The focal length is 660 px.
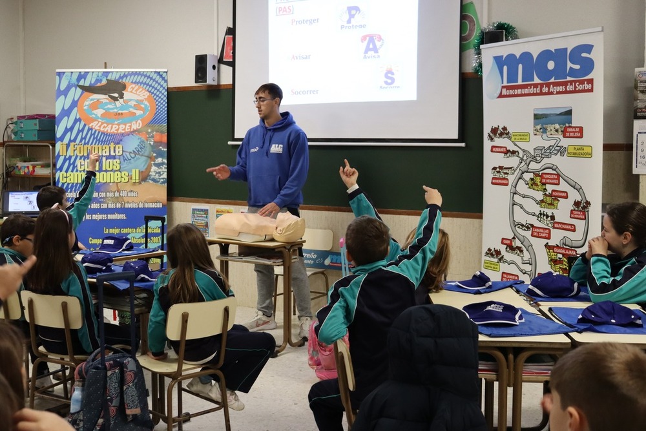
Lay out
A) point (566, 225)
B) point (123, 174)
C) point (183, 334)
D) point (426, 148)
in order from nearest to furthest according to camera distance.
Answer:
point (183, 334)
point (566, 225)
point (426, 148)
point (123, 174)

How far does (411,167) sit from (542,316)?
2.74 m

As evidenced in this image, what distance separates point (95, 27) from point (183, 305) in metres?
5.08

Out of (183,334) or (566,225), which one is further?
(566,225)

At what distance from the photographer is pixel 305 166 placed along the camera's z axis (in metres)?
5.07

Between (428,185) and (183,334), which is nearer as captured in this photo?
(183,334)

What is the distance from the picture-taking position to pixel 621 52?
457 cm

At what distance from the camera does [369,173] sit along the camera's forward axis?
5.47 m

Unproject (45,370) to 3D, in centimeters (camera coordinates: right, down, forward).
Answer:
(-165, 92, 389)

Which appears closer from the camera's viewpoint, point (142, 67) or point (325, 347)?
point (325, 347)

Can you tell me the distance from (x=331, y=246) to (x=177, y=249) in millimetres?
2650

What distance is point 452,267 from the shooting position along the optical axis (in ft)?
17.1

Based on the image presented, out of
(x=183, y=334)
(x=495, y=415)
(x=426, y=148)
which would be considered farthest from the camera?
(x=426, y=148)

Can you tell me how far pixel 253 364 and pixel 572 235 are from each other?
2.34 meters

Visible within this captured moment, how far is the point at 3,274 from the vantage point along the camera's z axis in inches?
77.0

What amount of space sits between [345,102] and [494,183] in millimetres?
1483

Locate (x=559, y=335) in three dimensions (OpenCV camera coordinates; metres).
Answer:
(0.87, 0.44, 2.41)

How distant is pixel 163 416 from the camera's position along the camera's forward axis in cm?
329

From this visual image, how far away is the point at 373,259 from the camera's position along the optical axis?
2615 mm

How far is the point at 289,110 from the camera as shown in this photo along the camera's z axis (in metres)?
5.76

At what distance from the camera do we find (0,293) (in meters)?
1.94

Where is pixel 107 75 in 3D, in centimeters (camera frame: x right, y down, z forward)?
(-209, -135, 638)

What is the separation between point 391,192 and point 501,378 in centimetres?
306
